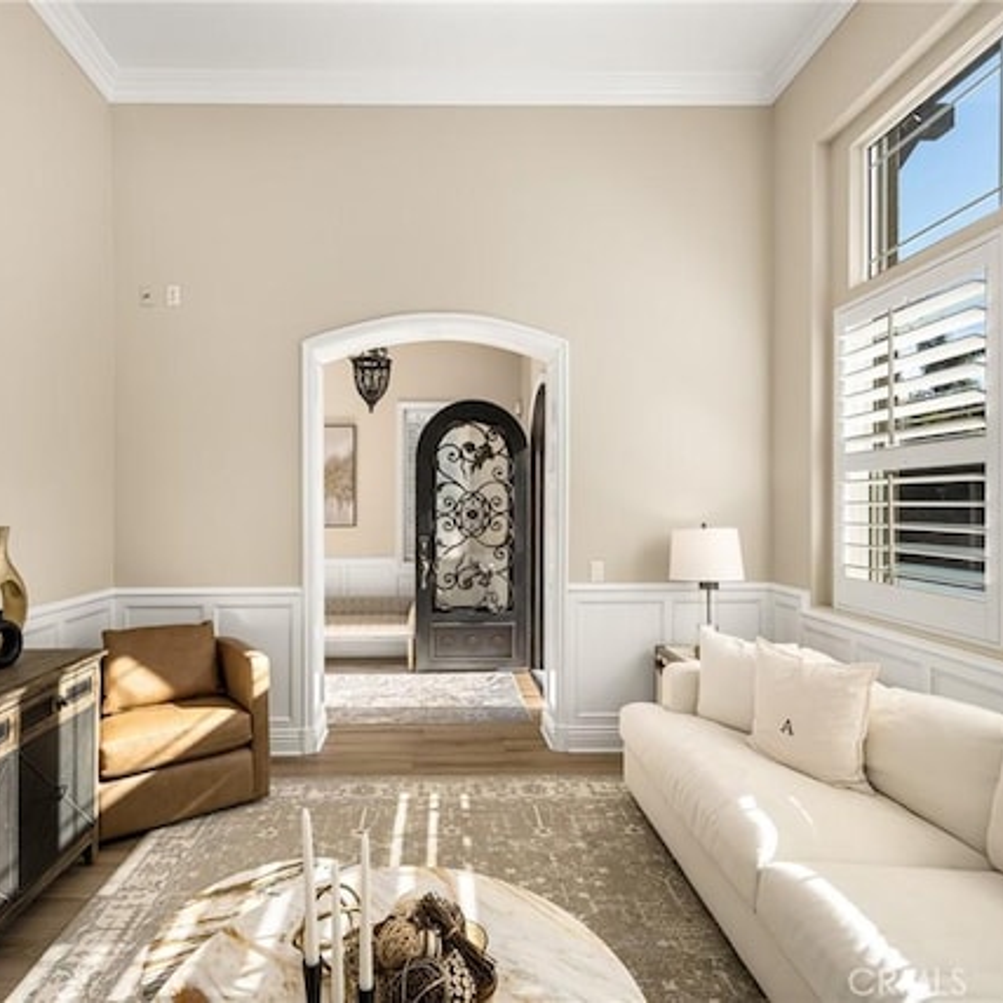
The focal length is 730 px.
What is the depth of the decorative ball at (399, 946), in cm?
145.3
